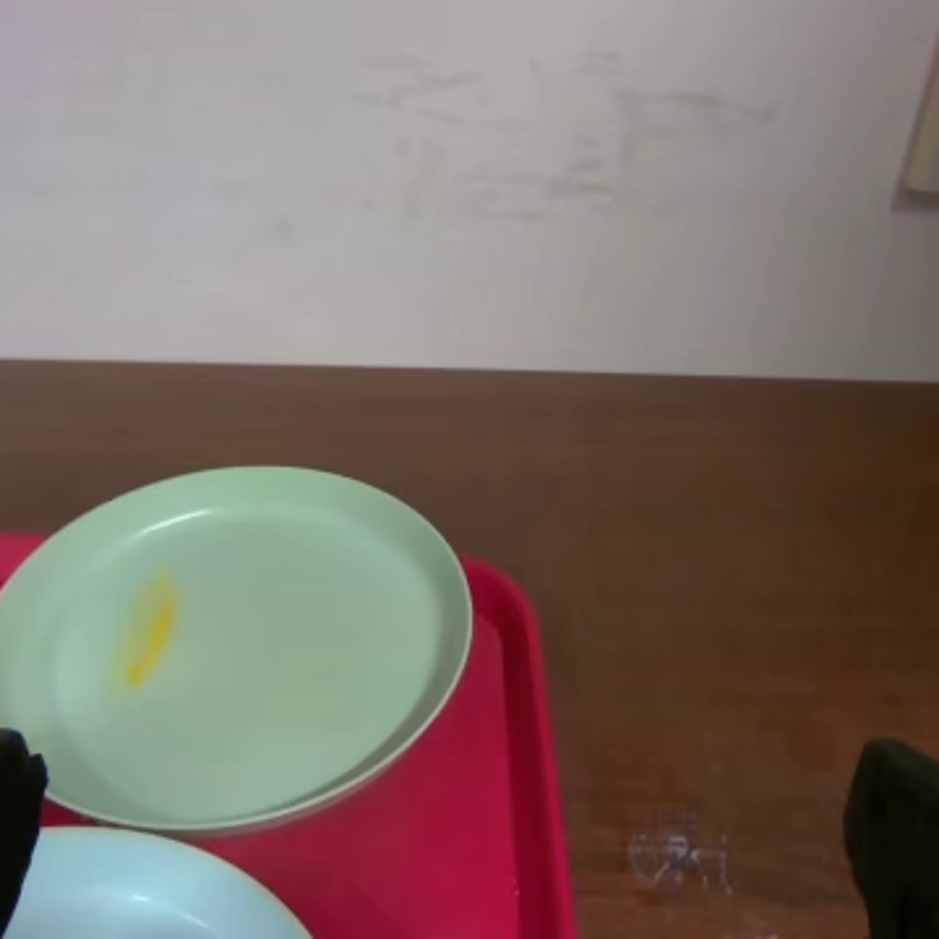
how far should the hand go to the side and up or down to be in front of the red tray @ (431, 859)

About 0.1 inches left and 6.1 inches down.

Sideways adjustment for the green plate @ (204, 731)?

Approximately 3.4 inches left.

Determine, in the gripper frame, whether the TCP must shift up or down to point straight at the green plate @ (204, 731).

You'd move down.

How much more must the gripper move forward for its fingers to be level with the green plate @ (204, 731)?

About 6.6 inches along the axis.

